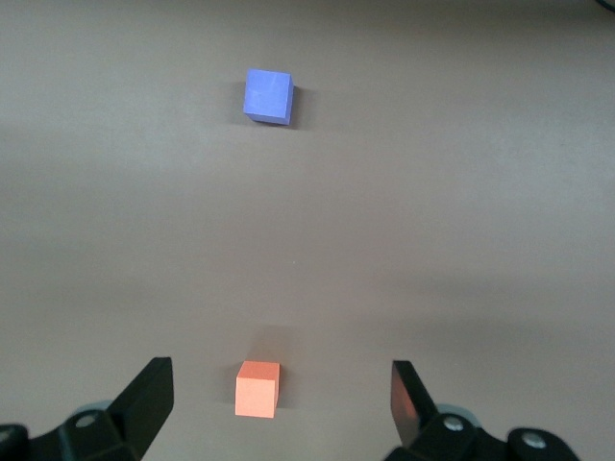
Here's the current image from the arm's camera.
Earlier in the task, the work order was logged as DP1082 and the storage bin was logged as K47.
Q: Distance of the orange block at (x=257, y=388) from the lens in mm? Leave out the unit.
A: 567
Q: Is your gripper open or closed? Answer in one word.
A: Open
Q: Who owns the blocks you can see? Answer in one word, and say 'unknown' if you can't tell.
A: Unknown
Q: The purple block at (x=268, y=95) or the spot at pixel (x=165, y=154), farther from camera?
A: spot at pixel (x=165, y=154)
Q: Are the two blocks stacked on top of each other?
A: No, they are sitting apart on the surface.
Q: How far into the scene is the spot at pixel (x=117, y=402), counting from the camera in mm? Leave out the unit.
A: 117
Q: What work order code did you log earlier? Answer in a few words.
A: Work order DP1082
